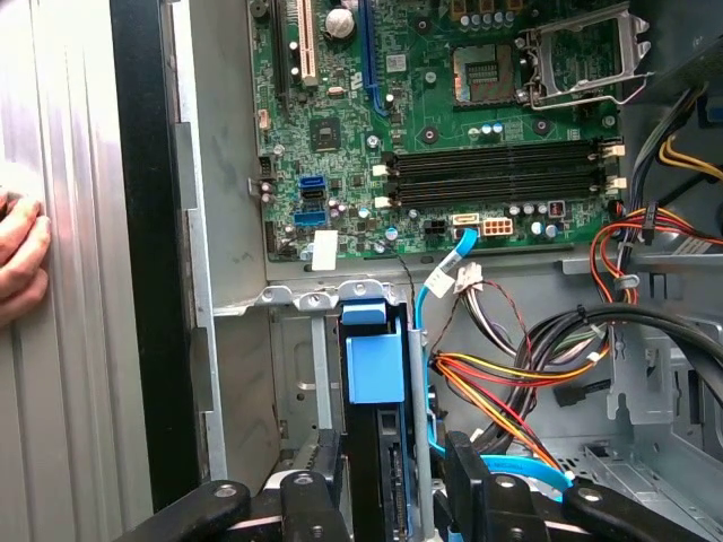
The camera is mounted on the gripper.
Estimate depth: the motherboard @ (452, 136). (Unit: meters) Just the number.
0.303
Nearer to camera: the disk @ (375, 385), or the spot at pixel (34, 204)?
disk @ (375, 385)
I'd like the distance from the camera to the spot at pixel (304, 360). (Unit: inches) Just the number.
13.1
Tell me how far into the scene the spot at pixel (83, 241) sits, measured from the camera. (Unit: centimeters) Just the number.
34.9
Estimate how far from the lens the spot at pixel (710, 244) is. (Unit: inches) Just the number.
10.1
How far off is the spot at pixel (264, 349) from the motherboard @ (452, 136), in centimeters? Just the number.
19.7
